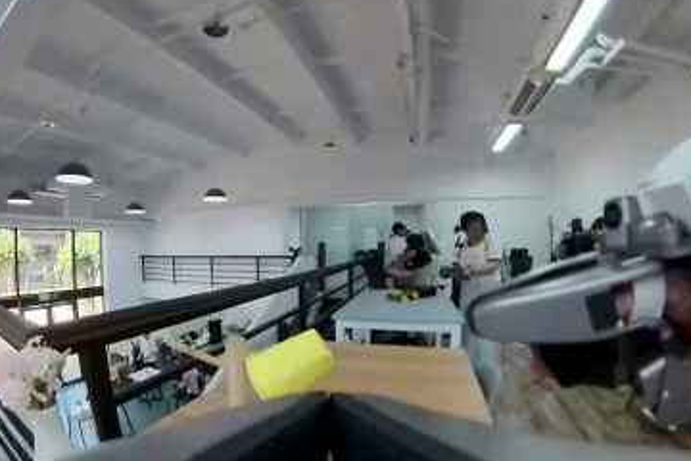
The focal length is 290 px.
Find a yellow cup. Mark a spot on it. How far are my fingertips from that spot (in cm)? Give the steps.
Where the fingertips would meet: at (340, 381), depth ≈ 11.0 cm
Yellow cup: at (290, 367), depth ≈ 28.5 cm
Forward = object depth - fingertip depth = 28.5 - 11.0 = 17.5 cm
Right of the fingertips ≈ -3.9 cm
Down from the fingertips ≈ 6.9 cm
Total distance = √(forward² + right² + down²) = √(17.5² + (-3.9)² + 6.9²) = 19.2 cm
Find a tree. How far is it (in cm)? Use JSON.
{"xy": [87, 241], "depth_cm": 639.6}
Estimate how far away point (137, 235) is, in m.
7.239
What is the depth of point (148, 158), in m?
6.095
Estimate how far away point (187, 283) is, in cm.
719.9
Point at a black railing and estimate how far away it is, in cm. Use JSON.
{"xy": [219, 271], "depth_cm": 701.5}
